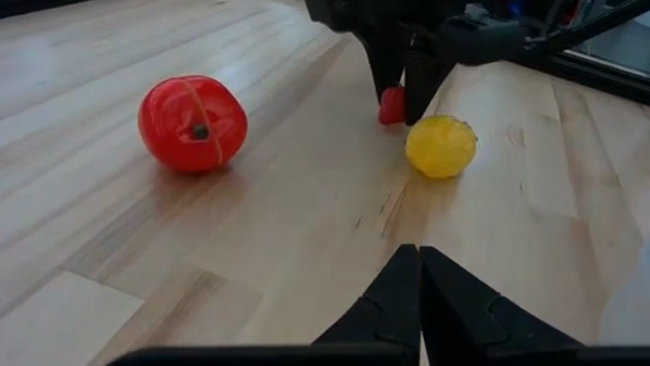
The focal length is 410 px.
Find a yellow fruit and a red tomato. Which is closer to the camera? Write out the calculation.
Yellow fruit: at (441, 140), depth ≈ 28.4 cm
Red tomato: at (192, 118), depth ≈ 22.8 cm
Depths: 22.8 < 28.4
Answer: red tomato
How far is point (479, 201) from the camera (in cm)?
30.3
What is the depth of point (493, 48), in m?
0.248
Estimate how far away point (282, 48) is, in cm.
44.5
